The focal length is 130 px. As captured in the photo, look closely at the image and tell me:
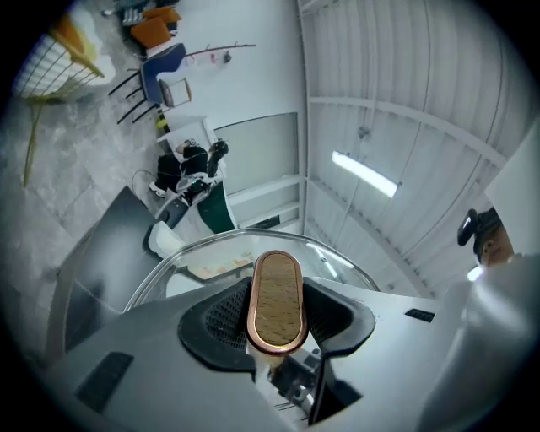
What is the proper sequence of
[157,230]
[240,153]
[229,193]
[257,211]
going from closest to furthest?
[157,230], [240,153], [229,193], [257,211]

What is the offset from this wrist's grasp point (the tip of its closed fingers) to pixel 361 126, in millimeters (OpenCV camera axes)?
(1096, -1161, 1134)

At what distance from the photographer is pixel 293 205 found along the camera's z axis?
4.058m

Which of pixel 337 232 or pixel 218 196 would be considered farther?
pixel 337 232

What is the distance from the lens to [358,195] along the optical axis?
85.46 inches

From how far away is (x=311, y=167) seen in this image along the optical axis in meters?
3.138

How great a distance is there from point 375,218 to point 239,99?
3226mm

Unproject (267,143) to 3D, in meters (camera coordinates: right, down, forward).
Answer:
(-0.158, -1.574, 2.638)

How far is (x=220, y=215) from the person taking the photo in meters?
2.478

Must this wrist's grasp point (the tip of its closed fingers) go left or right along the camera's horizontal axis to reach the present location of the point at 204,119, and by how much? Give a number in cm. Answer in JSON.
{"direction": "left", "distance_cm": 100.3}

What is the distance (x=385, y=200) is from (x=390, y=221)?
0.362m

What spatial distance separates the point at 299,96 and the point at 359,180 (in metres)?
2.085

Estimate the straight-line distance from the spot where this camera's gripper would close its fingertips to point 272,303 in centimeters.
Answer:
3.8

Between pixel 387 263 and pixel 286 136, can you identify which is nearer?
pixel 387 263

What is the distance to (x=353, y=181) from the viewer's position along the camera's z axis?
2182 millimetres

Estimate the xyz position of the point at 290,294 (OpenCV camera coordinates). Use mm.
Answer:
(11, 55, 79)

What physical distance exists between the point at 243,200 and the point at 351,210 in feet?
8.332

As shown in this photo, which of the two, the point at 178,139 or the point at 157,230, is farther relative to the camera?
the point at 178,139

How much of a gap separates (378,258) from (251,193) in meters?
3.210

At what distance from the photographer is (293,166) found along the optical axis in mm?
3310

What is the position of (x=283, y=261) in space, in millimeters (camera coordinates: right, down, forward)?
(7, 37, 98)

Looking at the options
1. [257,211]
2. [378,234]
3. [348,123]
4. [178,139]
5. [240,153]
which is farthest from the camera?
[257,211]

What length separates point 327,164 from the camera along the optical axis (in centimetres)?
267.3

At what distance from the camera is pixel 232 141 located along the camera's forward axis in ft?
7.627

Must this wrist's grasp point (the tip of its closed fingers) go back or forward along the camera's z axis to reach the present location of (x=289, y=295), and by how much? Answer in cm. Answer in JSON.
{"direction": "back", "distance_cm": 3.2}

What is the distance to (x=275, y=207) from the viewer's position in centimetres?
396.6

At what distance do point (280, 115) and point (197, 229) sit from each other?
9.196 feet
